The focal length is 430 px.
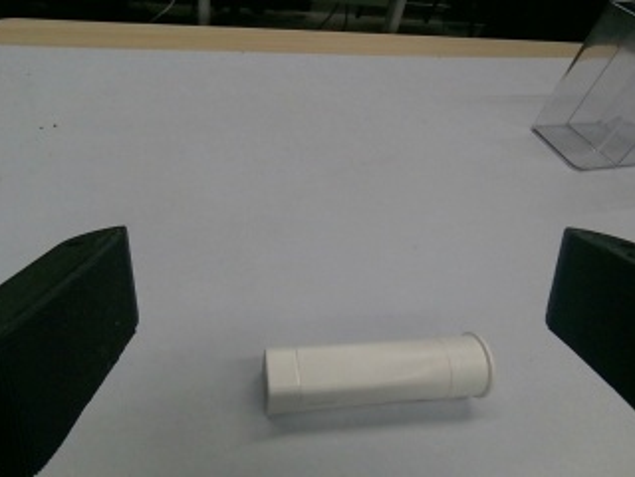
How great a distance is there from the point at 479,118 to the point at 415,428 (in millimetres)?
275

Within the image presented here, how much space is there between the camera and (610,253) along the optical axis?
84 mm

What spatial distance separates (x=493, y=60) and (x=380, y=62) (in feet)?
0.466

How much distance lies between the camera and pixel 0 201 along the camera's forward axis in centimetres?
20.9

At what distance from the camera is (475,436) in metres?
0.176

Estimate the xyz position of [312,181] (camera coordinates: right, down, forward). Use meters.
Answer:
(-0.003, -0.035, 0.266)

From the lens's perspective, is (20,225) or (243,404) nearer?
(243,404)

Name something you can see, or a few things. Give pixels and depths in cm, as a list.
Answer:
- small white plastic cylindrical tube (380, 370): 16.4 cm

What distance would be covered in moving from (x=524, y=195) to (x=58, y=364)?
11.85 inches

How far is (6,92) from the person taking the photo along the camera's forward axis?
26.6 centimetres

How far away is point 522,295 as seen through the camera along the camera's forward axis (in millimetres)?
234

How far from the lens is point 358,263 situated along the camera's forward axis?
8.99 inches

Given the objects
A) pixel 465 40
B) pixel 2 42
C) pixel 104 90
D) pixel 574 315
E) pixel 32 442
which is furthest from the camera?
pixel 465 40

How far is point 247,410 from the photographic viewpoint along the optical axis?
0.545 feet

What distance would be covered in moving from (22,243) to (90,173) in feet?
0.180

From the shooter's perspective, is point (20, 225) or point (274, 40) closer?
point (20, 225)

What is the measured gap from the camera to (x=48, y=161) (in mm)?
234

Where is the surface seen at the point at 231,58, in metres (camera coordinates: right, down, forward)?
(-0.071, -0.147, 0.351)
